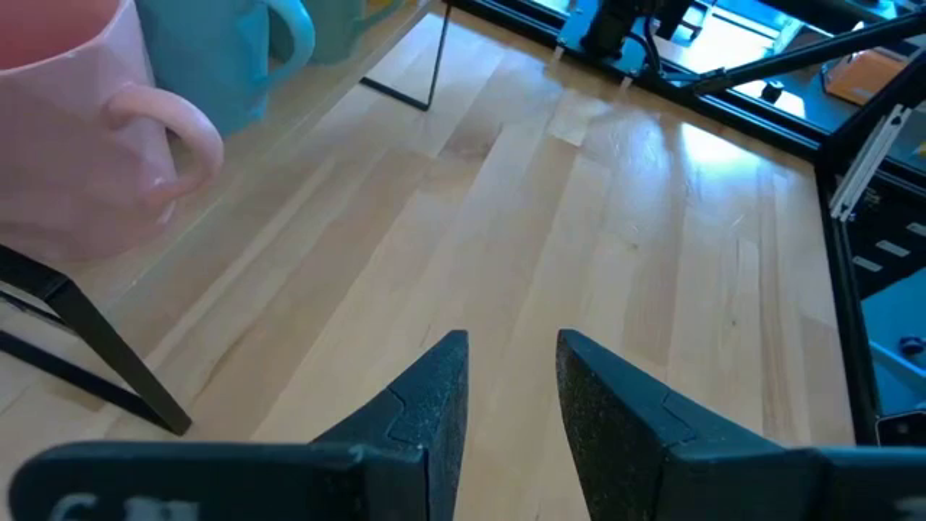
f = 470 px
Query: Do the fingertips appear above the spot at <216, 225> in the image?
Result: no
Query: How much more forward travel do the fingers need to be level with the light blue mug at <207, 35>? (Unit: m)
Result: about 0.140 m
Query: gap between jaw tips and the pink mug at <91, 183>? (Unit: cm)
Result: about 16.9 cm
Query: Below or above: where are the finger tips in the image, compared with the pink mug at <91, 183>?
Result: below
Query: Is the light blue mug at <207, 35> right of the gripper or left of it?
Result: left
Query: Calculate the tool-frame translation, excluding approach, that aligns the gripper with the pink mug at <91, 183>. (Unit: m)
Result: left: 0.150 m, up: 0.026 m
